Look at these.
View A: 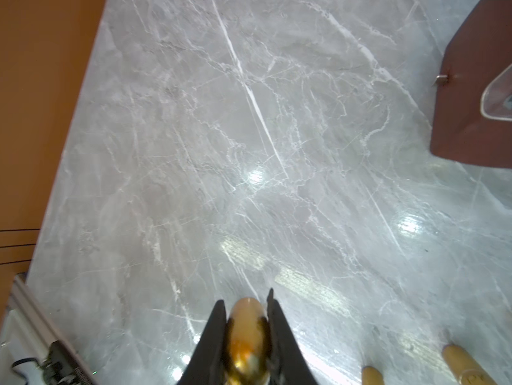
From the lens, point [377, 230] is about 20.9 centimetres away.
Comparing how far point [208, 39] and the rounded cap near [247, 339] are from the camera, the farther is point [208, 39].
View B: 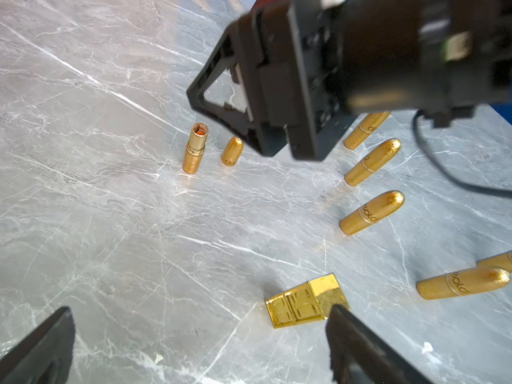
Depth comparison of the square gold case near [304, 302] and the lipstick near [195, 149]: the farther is the lipstick.
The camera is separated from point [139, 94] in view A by 36.5 centimetres.
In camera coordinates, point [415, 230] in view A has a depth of 19.8 centimetres.
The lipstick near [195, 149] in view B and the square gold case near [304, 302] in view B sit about 15.1 centimetres from each other.
